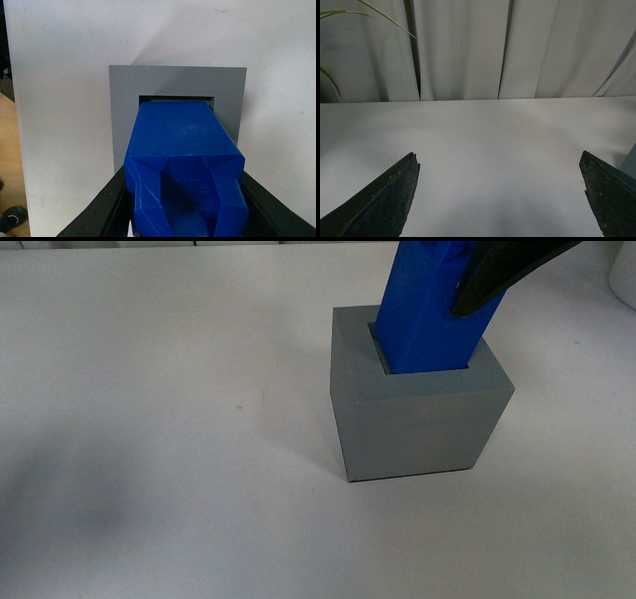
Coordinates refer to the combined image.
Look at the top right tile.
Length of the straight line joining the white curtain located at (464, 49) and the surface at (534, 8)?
~17.2 centimetres
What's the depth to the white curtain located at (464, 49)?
~46.1 centimetres
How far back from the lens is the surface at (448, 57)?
~46.9 centimetres
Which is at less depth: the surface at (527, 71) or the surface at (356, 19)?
the surface at (356, 19)
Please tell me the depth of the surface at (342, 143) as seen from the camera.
~38.9 centimetres
